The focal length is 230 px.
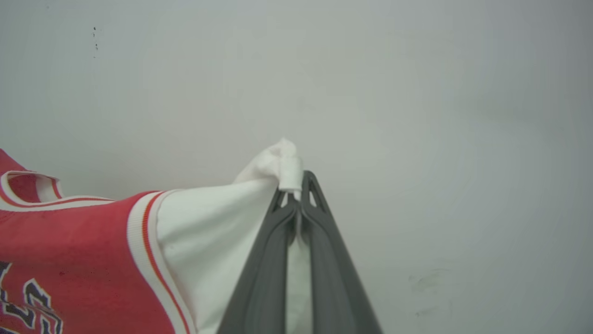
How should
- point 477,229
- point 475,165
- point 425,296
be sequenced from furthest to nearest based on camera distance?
point 425,296
point 477,229
point 475,165

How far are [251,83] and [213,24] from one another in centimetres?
10.3

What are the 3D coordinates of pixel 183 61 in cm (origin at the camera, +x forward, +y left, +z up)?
(36.4, 18.3, 16.8)

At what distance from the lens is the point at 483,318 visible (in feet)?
1.787

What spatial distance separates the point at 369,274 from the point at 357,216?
0.148m

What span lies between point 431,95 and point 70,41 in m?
0.615

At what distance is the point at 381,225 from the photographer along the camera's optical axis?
18.02 inches

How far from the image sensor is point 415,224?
0.458 m

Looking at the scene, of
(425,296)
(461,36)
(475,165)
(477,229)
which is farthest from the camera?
(425,296)

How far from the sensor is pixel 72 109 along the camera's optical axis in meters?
0.385

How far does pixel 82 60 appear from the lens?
361 millimetres

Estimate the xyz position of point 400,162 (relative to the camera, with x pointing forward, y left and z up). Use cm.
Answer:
(42.0, -19.7, 0.4)

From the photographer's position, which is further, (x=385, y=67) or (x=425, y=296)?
(x=425, y=296)

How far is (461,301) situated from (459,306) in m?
0.017

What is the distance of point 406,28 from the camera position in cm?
35.1

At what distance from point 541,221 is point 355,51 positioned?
54.6 centimetres

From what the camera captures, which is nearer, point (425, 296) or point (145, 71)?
point (145, 71)

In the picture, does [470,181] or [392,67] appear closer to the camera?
[392,67]

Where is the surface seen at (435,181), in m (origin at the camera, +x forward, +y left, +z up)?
(0.432, -0.271, -0.033)

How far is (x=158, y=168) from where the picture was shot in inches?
16.45

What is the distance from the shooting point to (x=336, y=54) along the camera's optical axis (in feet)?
1.206

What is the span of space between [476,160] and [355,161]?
23.3 cm

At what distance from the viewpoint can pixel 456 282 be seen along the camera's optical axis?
506 mm
